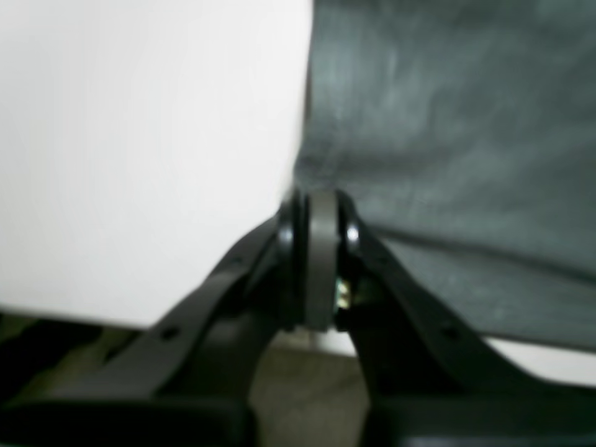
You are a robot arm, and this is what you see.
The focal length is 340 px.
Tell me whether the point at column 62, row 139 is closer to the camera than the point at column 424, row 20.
no

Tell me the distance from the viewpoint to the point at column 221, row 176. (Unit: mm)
135 mm

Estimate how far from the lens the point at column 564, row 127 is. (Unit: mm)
117 mm

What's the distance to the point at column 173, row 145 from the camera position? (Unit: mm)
134 mm

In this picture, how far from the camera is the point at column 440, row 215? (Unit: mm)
131 mm

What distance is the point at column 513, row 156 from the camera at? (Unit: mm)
122 mm

